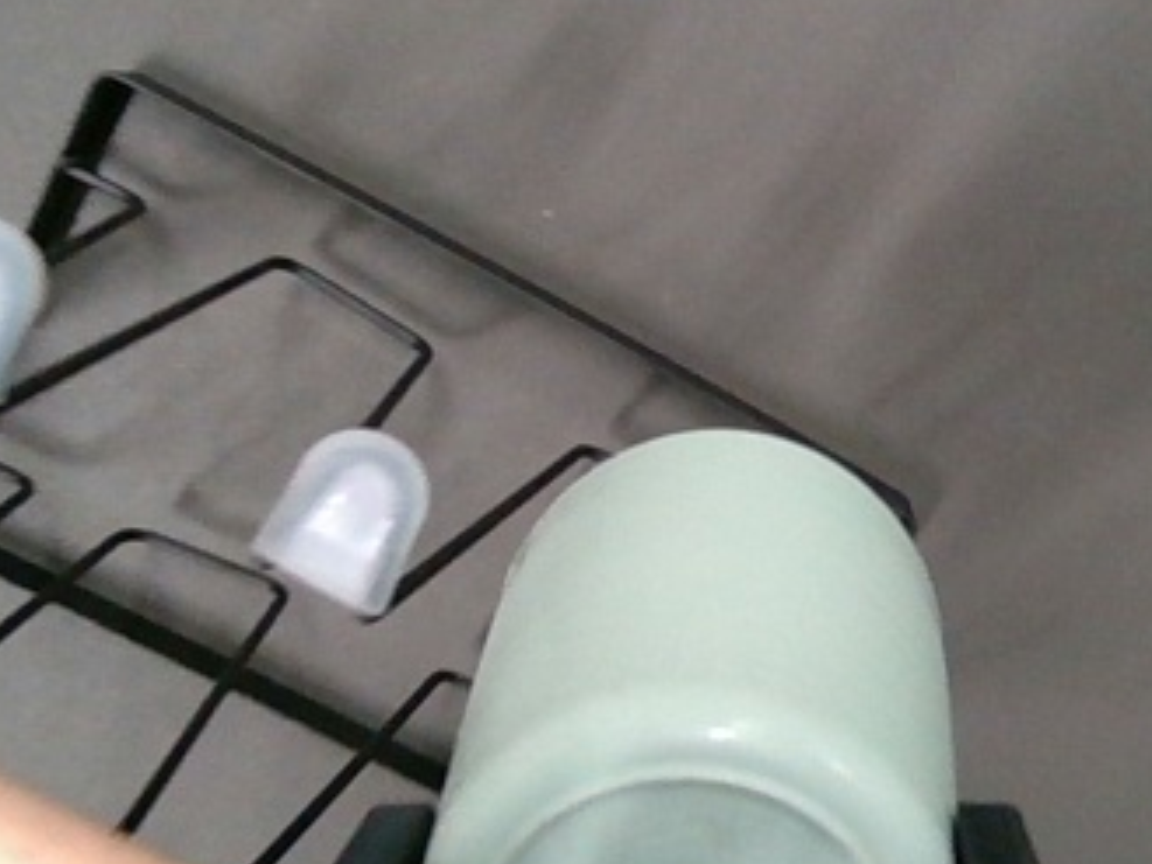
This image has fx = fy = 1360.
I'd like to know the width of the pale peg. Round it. 2 cm
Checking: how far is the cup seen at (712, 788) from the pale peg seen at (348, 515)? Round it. 9 cm
